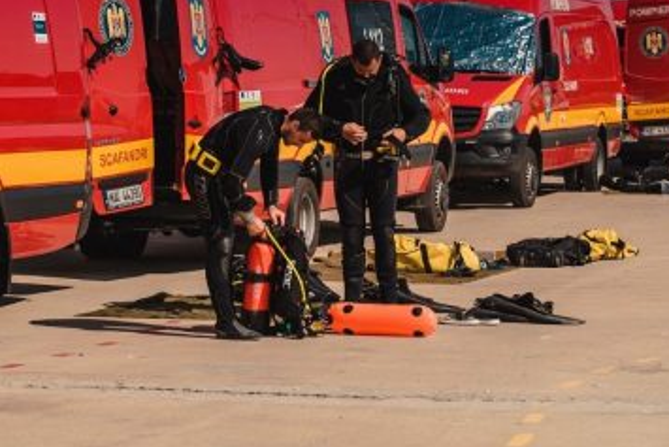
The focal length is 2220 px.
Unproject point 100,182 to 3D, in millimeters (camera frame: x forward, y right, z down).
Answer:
(17506, -1840, -326)

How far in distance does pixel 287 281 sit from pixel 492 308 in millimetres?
1710

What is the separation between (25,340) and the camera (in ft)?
48.6

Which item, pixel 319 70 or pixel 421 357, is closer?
pixel 421 357

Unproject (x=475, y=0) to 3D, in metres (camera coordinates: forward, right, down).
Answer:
(29.88, 1.90, -2.99)

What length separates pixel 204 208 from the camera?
49.4 ft

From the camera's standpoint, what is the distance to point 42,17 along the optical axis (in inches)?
643

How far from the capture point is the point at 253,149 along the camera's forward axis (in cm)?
1467

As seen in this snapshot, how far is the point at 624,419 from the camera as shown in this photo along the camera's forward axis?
11278 mm

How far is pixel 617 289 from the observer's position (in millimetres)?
18233

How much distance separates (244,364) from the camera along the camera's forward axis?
13400 mm

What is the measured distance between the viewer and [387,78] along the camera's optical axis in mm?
15995

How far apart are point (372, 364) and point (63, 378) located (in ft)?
6.18

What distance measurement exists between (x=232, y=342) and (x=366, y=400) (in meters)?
2.74

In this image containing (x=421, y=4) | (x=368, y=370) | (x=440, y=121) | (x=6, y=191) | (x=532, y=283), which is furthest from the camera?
(x=421, y=4)

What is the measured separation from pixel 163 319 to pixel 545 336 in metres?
2.81

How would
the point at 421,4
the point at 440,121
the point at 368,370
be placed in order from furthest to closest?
the point at 421,4 → the point at 440,121 → the point at 368,370

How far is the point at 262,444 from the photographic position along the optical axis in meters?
10.6

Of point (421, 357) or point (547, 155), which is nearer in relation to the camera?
point (421, 357)

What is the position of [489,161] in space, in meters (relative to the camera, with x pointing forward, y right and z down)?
(28.50, 1.98, -0.80)

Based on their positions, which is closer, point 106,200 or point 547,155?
point 106,200

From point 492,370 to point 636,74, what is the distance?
2565 cm

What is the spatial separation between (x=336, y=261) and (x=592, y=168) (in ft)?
44.7
